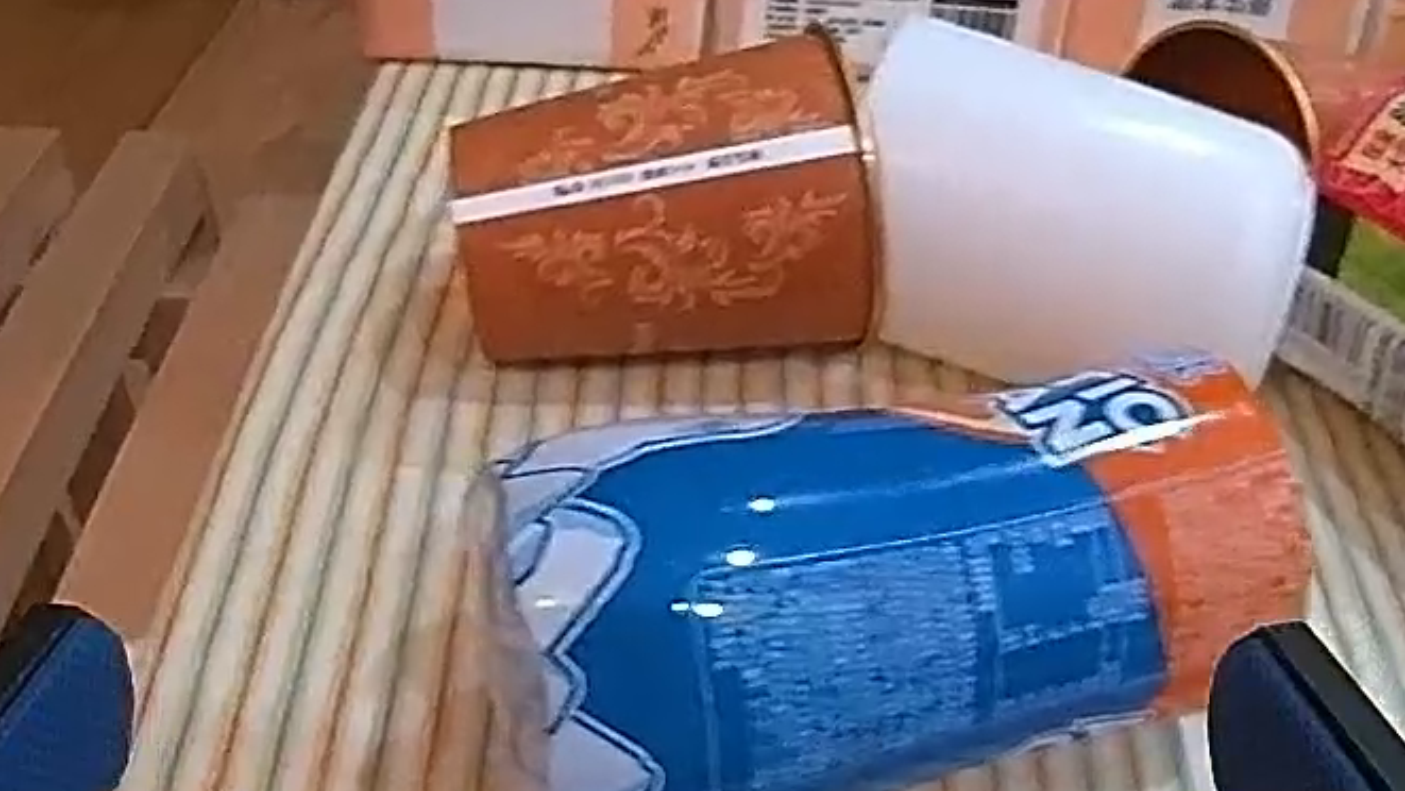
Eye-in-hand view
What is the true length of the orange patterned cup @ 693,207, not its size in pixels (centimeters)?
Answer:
8.5
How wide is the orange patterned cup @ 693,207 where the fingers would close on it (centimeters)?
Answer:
6.0
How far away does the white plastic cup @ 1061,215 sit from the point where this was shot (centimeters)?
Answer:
25.7
